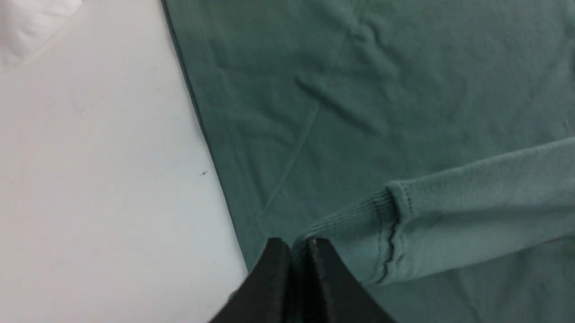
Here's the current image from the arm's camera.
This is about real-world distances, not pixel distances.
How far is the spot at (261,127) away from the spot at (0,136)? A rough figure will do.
Straight line: 21cm.
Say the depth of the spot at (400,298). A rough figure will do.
Depth: 30cm.
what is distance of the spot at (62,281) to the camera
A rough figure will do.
It's 31cm away.
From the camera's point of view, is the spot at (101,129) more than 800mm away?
No.
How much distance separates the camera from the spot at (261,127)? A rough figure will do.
It's about 31cm away.
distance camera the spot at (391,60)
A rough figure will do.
Around 31cm.
